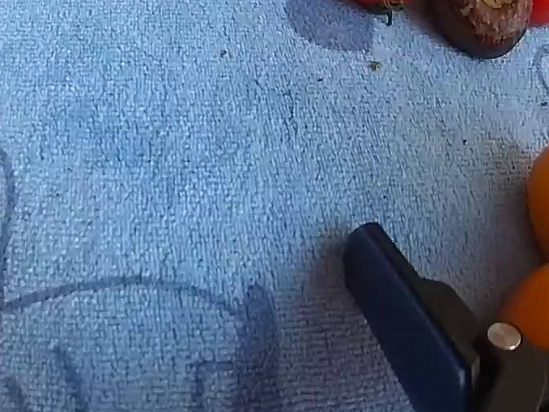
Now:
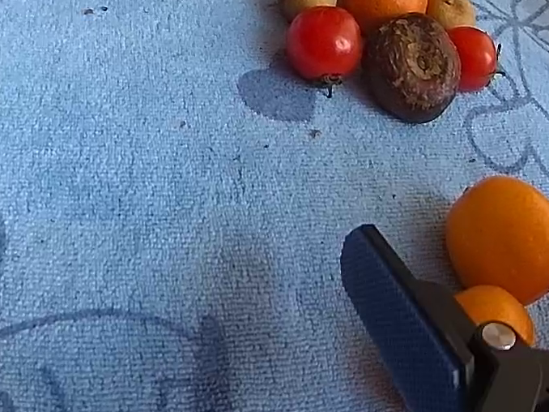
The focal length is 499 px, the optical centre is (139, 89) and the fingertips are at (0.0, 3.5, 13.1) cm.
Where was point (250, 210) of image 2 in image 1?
[304, 156]
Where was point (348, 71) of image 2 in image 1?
out of view
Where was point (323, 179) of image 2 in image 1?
[386, 119]
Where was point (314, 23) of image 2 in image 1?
out of view
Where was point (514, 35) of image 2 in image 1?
out of view
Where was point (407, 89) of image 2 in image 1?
[477, 18]
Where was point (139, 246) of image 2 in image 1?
[173, 199]
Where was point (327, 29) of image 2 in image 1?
out of view
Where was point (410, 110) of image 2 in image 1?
[480, 43]
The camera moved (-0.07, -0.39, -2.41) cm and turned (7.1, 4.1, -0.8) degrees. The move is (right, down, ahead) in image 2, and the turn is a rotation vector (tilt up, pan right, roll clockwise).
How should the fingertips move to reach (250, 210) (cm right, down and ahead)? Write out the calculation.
Same point in image 1: (304, 156)
Lens distortion: too large to triangulate
Depth by eye ≈ 14.5 cm
Right of the camera ≈ 3.4 cm
Down from the camera ≈ 3.6 cm
From the fingertips = (right, down, depth) − fingertips = (3.4, 3.6, 14.5) − (0.0, 3.5, 13.1) = (3.4, 0.1, 1.4) cm
Between the fingers? maybe
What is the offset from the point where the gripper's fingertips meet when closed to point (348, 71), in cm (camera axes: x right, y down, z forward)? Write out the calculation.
Same point in image 1: out of view, so can't triangulate
Depth by eye ≈ 17.3 cm
Right of the camera ≈ 7.7 cm
Down from the camera ≈ -0.7 cm
From the fingertips = (right, down, depth) − fingertips = (7.7, -0.7, 17.3) − (0.0, 3.5, 13.1) = (7.7, -4.2, 4.2) cm
Between the fingers? no
